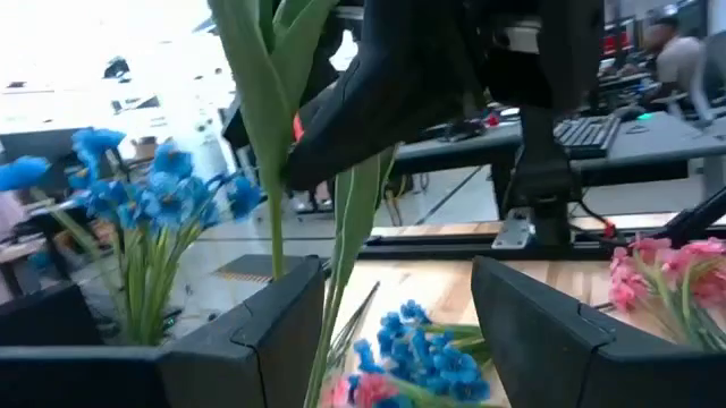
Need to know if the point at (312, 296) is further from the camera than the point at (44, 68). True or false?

false

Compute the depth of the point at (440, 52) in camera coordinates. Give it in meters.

around 0.12 metres

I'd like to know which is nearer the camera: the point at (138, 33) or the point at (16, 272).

the point at (16, 272)

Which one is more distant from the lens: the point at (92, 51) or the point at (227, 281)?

the point at (92, 51)

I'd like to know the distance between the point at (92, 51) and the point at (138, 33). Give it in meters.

around 0.60 metres

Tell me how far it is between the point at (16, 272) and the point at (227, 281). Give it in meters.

around 1.34 metres

